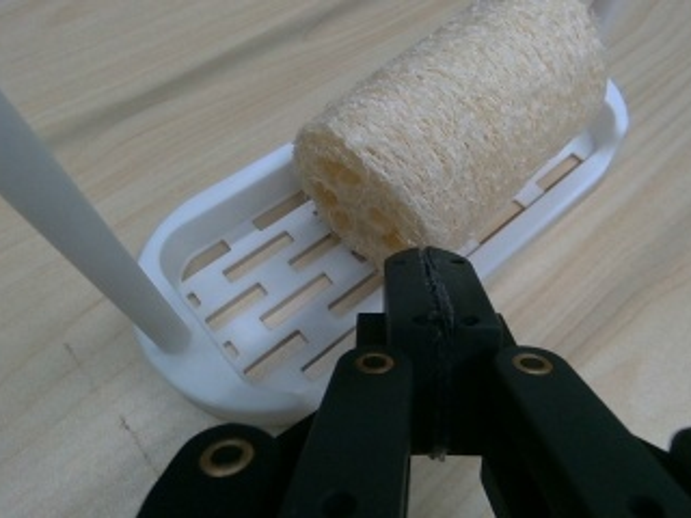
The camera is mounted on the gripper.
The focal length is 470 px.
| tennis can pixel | Can't see any tennis can |
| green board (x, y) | Not visible |
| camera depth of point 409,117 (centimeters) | 11 |
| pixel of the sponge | 454,130 |
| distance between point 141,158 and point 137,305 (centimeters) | 9 |
